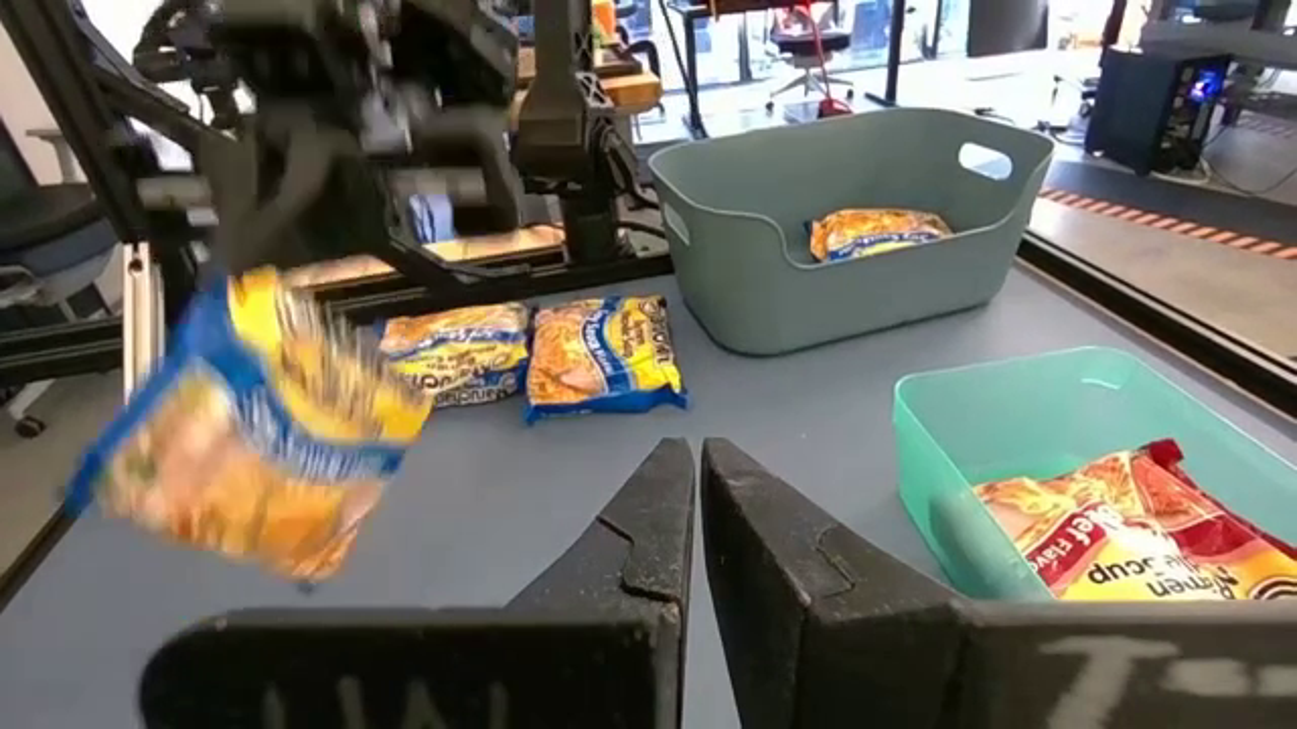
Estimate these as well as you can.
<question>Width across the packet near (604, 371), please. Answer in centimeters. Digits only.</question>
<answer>9.7</answer>
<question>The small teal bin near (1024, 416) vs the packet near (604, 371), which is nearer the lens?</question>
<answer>small teal bin</answer>
